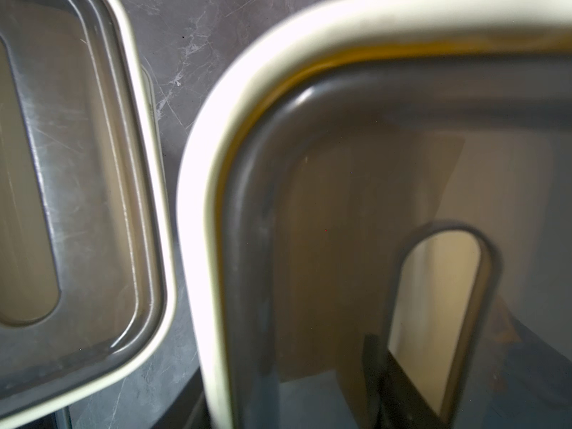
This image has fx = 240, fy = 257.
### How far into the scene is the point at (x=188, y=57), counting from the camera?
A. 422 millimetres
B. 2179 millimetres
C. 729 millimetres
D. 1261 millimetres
A. 422 millimetres

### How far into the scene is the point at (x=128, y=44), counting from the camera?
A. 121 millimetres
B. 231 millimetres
A. 121 millimetres

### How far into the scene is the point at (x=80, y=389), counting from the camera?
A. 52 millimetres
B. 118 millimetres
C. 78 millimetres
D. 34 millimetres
B. 118 millimetres

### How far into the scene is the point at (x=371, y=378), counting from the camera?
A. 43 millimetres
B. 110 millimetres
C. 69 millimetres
C. 69 millimetres

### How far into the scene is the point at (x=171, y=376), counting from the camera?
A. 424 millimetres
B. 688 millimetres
A. 424 millimetres

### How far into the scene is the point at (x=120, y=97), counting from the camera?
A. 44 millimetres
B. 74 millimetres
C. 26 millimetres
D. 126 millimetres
D. 126 millimetres

